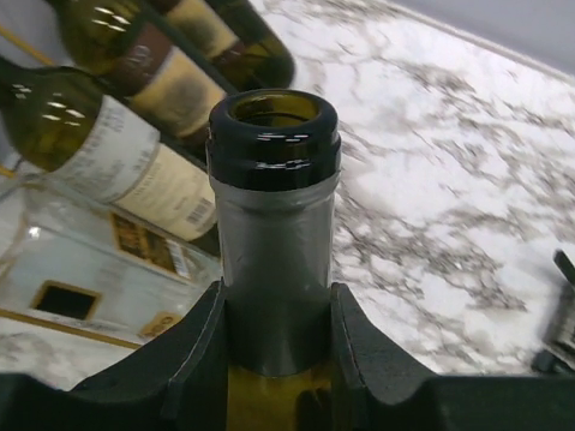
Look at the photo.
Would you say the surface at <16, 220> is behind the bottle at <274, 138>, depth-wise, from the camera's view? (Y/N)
Y
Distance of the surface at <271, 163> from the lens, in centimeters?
That's 9.3 cm.
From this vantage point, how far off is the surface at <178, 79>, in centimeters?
Its depth is about 37.0 cm.
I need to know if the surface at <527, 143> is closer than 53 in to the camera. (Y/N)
Y
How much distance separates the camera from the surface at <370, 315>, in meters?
Somewhere near 0.473 m.
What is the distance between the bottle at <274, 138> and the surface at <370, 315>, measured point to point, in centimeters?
40.9 cm
